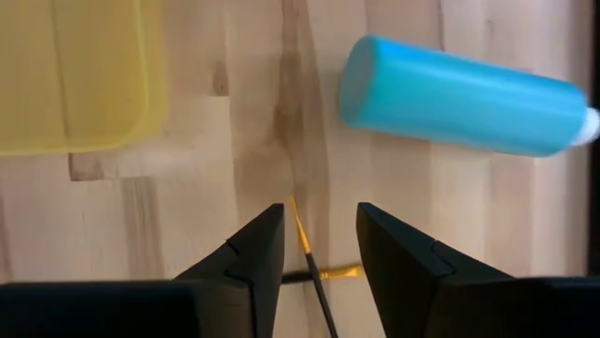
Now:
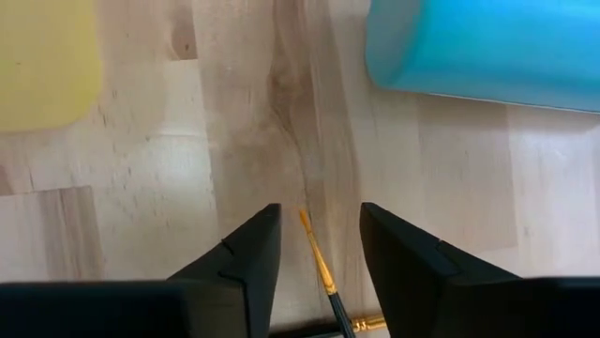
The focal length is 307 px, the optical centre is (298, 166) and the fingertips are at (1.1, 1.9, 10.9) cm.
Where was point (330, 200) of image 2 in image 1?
[310, 192]
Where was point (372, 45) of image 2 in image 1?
[344, 94]
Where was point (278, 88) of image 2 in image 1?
[280, 117]
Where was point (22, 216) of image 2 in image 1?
[110, 194]
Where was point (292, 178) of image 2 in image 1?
[286, 177]
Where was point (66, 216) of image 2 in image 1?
[138, 195]
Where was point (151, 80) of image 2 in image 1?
[197, 108]
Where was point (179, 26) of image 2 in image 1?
[217, 73]
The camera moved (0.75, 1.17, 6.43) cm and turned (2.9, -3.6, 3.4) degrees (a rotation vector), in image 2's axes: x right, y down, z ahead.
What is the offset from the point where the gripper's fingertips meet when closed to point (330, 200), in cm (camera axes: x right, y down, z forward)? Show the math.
Match in image 1: (310, 192)
Lens distortion: small
Without the rotation = (310, 192) rotated by (-2.9, 3.6, -3.4) degrees = (332, 207)
Shift in y = 207 - 200 = 7 px, too small to triangulate
Depth: about 12.6 cm
Right of the camera = (x - centre x) * depth / focal length = (330 - 298) * 12.6 / 307 = 1.3 cm
Down from the camera = (y - centre y) * depth / focal length = (200 - 166) * 12.6 / 307 = 1.4 cm
From the fingertips = (right, down, depth) - fingertips = (1.3, 1.4, 12.6) - (1.1, 1.9, 10.9) = (0.2, -0.5, 1.7) cm
Is that point where the fingertips would close? no
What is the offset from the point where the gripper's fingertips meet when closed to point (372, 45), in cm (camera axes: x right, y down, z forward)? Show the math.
Match in image 1: (344, 94)
Lens distortion: small
Without the rotation = (344, 94) rotated by (-2.9, 3.6, -3.4) degrees = (359, 106)
Shift in y = 106 - 45 = 61 px
Pixels from centre = 106 - 166 = -60 px
Depth = (focal length * move down - pixels from centre * move ahead) / shift = (307 * 1.17 - (-60) * 6.43) / 61 = (359.19 - (-385.8)) / 61 = 744.99 / 61 = 12.2 cm
Right of the camera = (x - centre x) * depth / focal length = (372 - 298) * 12.2 / 307 = 2.9 cm
Down from the camera = (y - centre y) * depth / focal length = (45 - 166) * 12.2 / 307 = -4.8 cm
From the fingertips = (right, down, depth) - fingertips = (2.9, -4.8, 12.2) - (1.1, 1.9, 10.9) = (1.8, -6.7, 1.3) cm
Is that point where the fingertips would close? no
